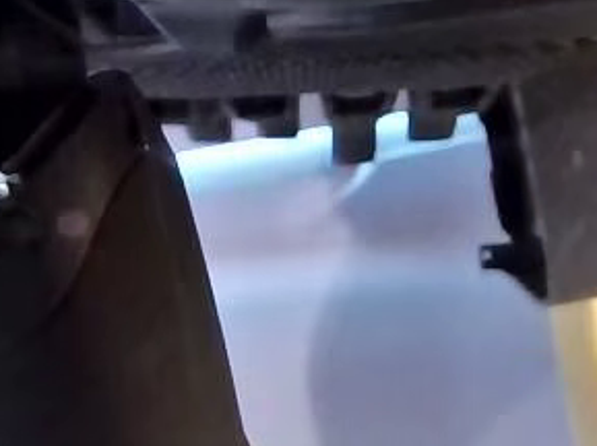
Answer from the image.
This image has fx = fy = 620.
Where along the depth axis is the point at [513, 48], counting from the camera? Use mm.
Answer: Around 66 mm
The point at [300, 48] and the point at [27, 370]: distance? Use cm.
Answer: Around 4.3 cm
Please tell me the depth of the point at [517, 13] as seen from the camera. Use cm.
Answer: Around 6.2 cm
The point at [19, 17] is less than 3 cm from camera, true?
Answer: No
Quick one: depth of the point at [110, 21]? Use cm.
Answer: Around 6.2 cm
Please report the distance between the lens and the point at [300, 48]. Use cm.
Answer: Around 6.8 cm
